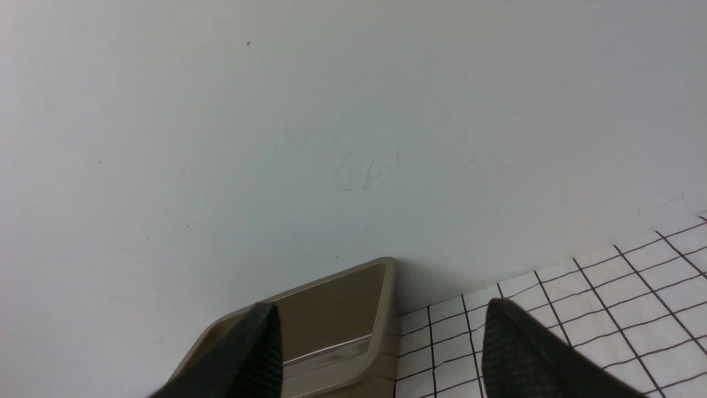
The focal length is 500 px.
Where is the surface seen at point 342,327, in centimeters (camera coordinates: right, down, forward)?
(-2.9, 16.3, 68.3)

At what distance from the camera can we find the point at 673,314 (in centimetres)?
47.0

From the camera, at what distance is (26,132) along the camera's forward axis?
662 mm

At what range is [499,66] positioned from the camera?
0.543 meters

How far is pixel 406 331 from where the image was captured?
2.117 ft

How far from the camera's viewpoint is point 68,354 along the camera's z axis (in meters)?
0.820

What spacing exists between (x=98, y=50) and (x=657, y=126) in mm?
646

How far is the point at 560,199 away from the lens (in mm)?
595

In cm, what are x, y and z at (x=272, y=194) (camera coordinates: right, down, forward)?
(-12.0, -1.8, 64.8)

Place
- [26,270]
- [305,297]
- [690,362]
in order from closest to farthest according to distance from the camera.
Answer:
[690,362] → [305,297] → [26,270]

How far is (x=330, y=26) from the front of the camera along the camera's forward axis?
1.807 ft

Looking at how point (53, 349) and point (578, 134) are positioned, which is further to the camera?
point (53, 349)

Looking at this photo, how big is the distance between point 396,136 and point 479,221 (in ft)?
0.484

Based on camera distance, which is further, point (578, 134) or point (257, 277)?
point (257, 277)

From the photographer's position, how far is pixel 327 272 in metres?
0.683

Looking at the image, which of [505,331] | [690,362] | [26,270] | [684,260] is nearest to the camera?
[505,331]

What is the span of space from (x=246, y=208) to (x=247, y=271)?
3.80 inches

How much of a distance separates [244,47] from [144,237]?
1.022 feet

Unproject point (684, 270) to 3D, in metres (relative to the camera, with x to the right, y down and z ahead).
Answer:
(0.328, 0.063, 0.515)

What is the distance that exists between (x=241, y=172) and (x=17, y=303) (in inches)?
18.09

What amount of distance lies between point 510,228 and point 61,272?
64.9cm

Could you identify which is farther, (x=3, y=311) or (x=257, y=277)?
(x=3, y=311)

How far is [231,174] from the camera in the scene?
0.645 meters
